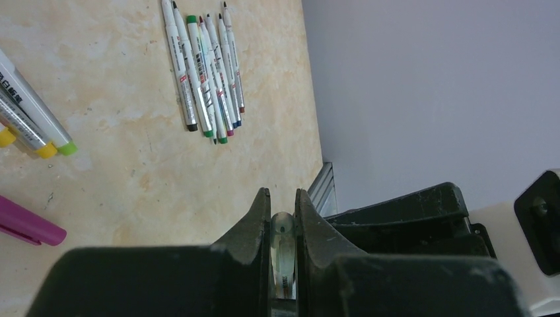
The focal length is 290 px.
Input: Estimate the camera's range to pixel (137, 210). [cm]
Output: Roughly 23.5 cm from the viewpoint.
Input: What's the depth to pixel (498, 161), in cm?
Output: Close to 64.5 cm.
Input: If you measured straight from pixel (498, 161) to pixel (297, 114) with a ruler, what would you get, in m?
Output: roughly 0.478 m
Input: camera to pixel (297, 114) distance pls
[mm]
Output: Approximately 584 mm.
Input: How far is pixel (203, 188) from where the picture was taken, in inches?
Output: 12.3 in from the camera.
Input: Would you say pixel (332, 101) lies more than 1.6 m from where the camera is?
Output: No
